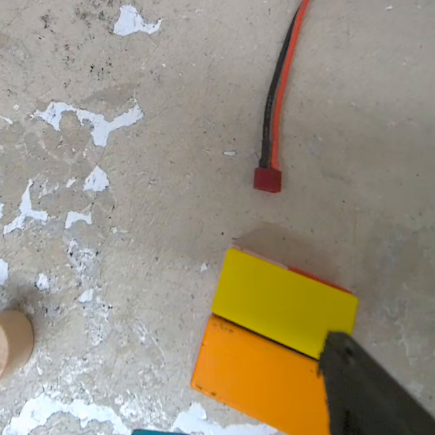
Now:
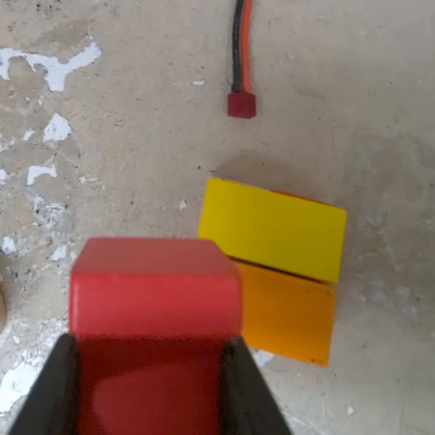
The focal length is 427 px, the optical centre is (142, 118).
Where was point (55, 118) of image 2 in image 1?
[96, 170]
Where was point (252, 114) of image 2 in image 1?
[277, 189]
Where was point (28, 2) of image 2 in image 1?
[84, 63]
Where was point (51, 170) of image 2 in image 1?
[87, 218]
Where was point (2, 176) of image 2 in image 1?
[44, 217]
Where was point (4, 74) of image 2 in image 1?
[56, 125]
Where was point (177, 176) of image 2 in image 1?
[201, 239]
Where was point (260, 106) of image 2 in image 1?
[286, 182]
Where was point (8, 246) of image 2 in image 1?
[42, 282]
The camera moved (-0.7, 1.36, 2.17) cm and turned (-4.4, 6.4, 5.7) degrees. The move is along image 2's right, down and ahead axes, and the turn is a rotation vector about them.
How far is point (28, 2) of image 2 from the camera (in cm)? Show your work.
Same point in image 1: (84, 63)
Lens distortion: small, but non-square pixels can throw off triangulation
Estimated depth ~ 24.2 cm
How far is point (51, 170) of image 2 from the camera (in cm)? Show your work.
Same point in image 1: (87, 218)
Lens distortion: small, but non-square pixels can throw off triangulation
Estimated depth ~ 22.1 cm
